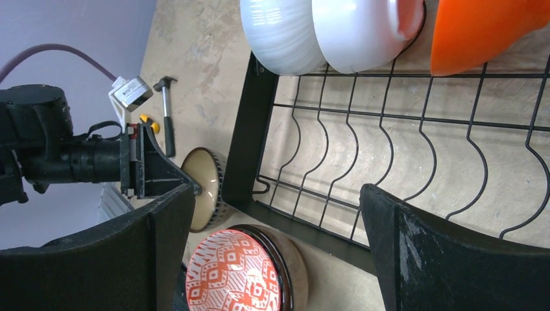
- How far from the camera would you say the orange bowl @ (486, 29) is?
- 0.156 m.
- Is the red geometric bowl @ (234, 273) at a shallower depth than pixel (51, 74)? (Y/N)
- Y.
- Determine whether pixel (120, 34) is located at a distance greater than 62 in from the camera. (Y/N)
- N.
